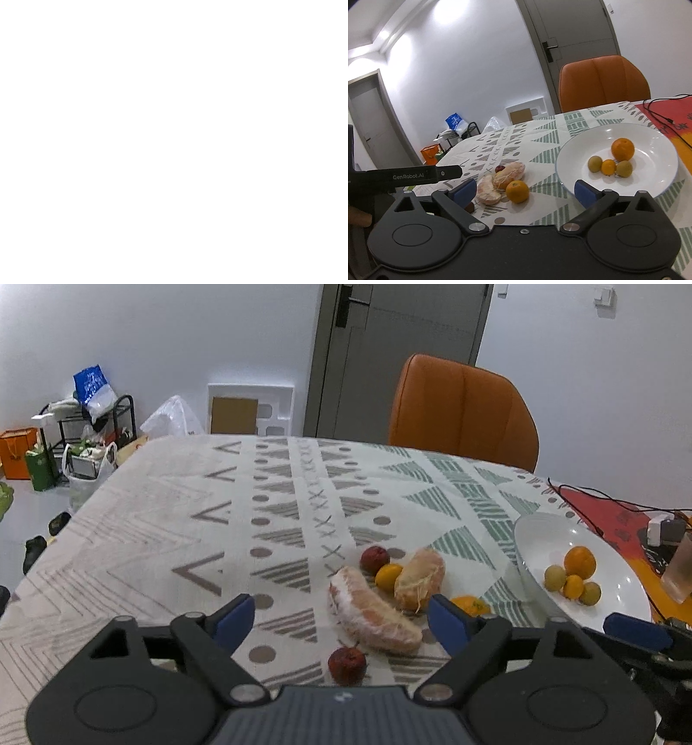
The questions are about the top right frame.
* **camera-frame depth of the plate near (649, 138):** 9.0 inches
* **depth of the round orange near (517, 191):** 9.7 inches
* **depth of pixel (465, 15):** 53.0 inches
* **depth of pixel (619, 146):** 9.2 inches
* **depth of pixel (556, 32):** 53.0 inches
